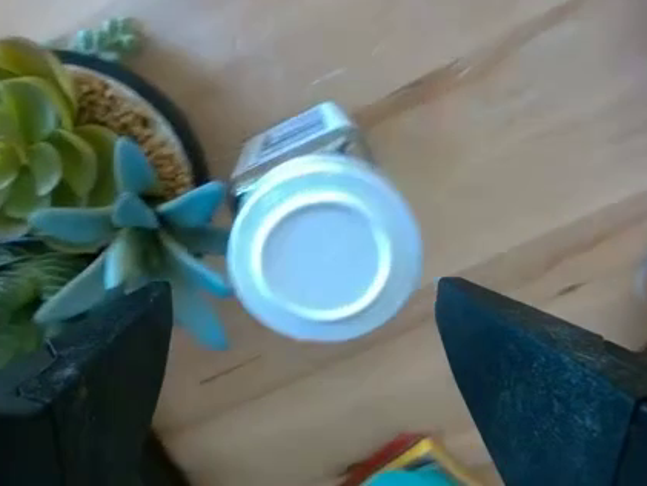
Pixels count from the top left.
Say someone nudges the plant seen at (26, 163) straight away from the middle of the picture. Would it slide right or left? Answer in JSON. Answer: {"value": "left"}
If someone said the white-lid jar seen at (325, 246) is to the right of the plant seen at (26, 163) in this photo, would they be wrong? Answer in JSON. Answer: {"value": "no"}
